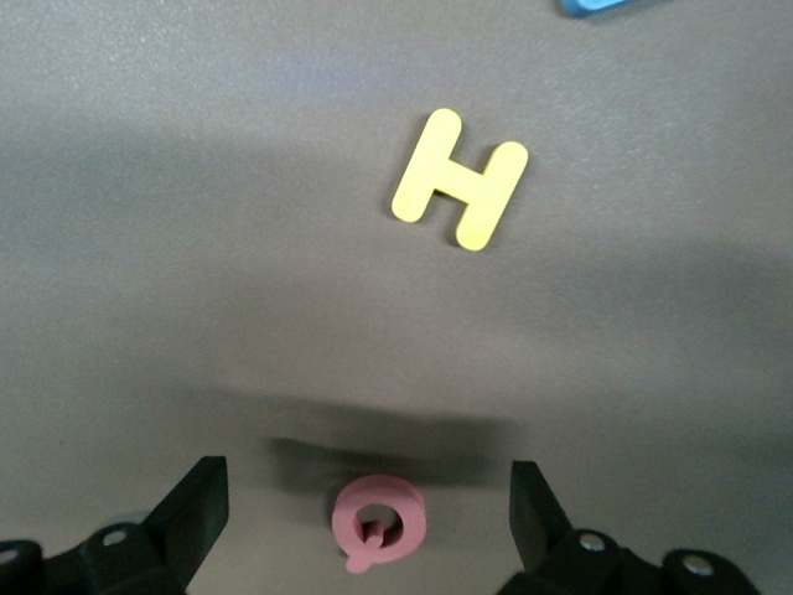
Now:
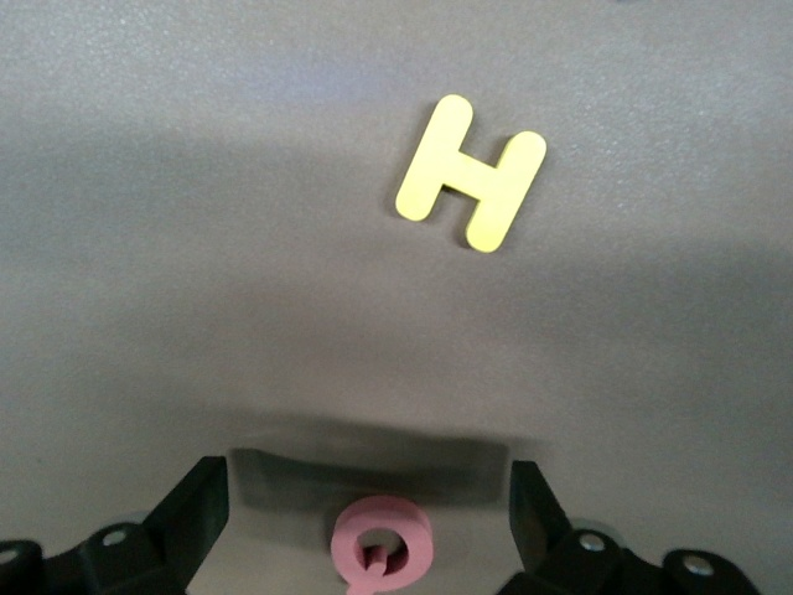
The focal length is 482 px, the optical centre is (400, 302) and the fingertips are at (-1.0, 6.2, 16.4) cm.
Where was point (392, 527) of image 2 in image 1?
[388, 503]
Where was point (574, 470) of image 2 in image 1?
[555, 450]
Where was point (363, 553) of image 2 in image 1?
[362, 527]
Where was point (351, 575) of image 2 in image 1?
[350, 548]
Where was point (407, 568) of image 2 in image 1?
[401, 541]
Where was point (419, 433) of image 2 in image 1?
[413, 416]
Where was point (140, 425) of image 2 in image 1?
[155, 410]
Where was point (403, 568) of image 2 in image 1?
[398, 541]
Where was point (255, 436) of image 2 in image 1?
[262, 421]
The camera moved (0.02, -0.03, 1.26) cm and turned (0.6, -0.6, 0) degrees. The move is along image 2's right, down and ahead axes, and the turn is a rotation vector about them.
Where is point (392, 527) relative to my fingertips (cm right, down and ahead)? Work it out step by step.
Match in image 1: (388, 503)
Lens distortion: small
With the camera's turn undone = (388, 503) rotated by (-0.6, 0.6, 0) degrees = (393, 509)
Disparity in y = 509 - 527 = -18 px
Pixels from centre = 509 - 302 = 207 px
Depth = (focal length · move down - pixels from centre · move ahead) / disparity = (482 · (-0.03) - 207 · 1.26) / (-18) = (-14.46 - 260.82) / (-18) = -275.28 / (-18) = 15.3 cm
Right of the camera = (x - centre x) · depth / focal length = (392 - 400) · 15.3 / 482 = -0.3 cm
Down from the camera = (y - centre y) · depth / focal length = (527 - 302) · 15.3 / 482 = 7.1 cm
From the fingertips = (right, down, depth) - fingertips = (-0.3, 7.1, 15.3) - (-1.0, 6.2, 16.4) = (0.7, 0.9, -1.1) cm
Would the fingertips close on that exact spot? yes
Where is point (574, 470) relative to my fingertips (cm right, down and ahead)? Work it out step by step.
Match in image 1: (555, 450)
Lens distortion: small
With the camera's turn undone = (555, 450) rotated by (-0.6, 0.6, 0) degrees = (561, 456)
Disparity in y = 456 - 470 = -14 px
Pixels from centre = 456 - 302 = 154 px
Depth = (focal length · move down - pixels from centre · move ahead) / disparity = (482 · (-0.03) - 154 · 1.26) / (-14) = (-14.46 - 194.04) / (-14) = -208.5 / (-14) = 14.9 cm
Right of the camera = (x - centre x) · depth / focal length = (574 - 400) · 14.9 / 482 = 5.4 cm
Down from the camera = (y - centre y) · depth / focal length = (470 - 302) · 14.9 / 482 = 5.2 cm
From the fingertips = (right, down, depth) - fingertips = (5.4, 5.2, 14.9) - (-1.0, 6.2, 16.4) = (6.4, -1.0, -1.5) cm
Would the fingertips close on that exact spot? no
